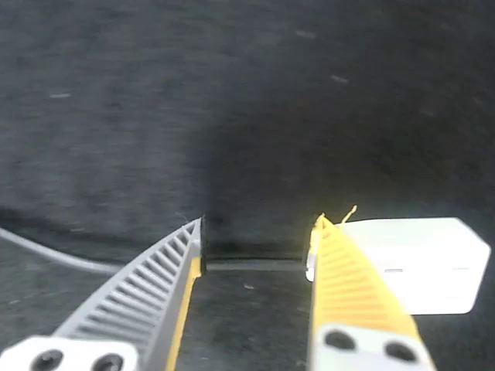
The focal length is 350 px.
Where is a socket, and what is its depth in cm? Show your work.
Position in the image: (418, 263)
Endpoints: (417, 219), (419, 314)
Size in pixels = √((419 - 417)² + (314 - 219)²) = 95 px
Real size ≈ 3.2 cm
Depth = focal length · real size / size in pixels = 350 · 3.2 / 95 = 11.8 cm
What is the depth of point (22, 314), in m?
0.139
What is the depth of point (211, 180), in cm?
11.9
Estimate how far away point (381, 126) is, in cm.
11.5
